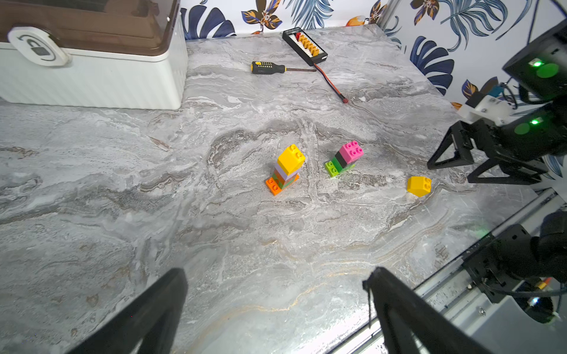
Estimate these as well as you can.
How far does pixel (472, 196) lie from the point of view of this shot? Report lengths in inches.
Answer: ~18.1 in.
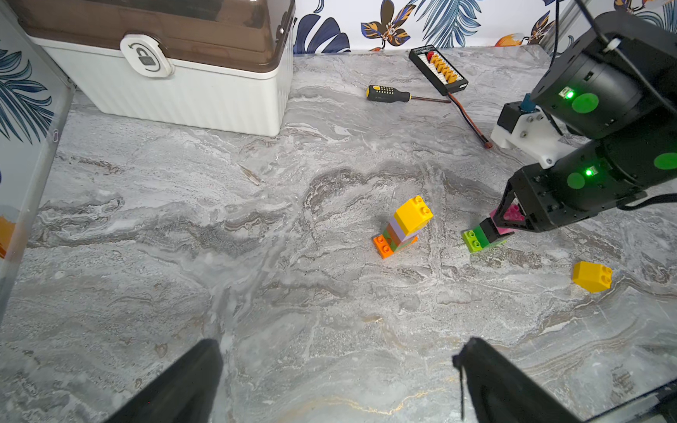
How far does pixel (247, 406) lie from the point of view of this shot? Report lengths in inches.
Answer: ~11.6 in.
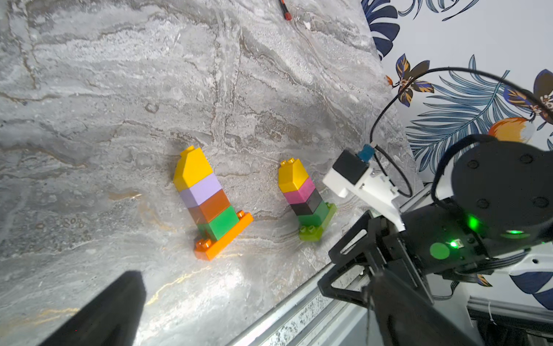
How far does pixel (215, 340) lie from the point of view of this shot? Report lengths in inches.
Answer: ~10.5 in.
